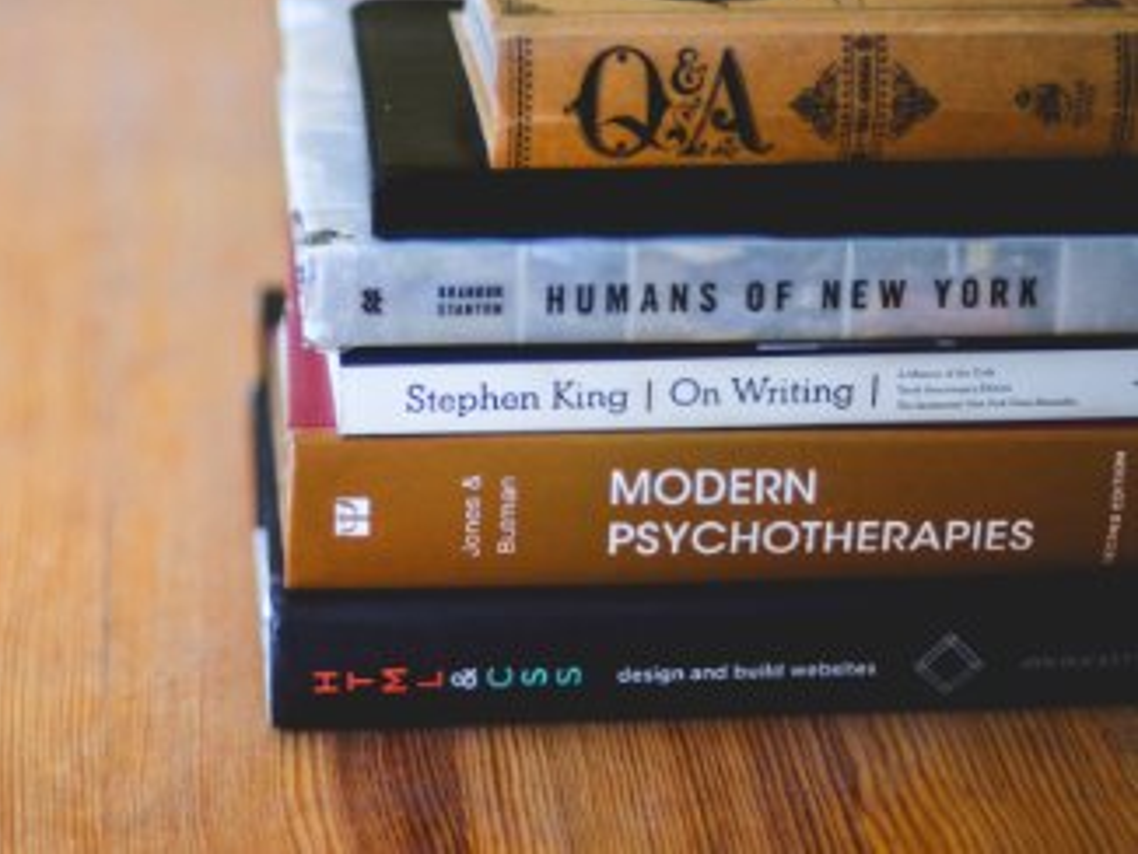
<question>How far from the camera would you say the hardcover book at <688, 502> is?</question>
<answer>821 mm</answer>
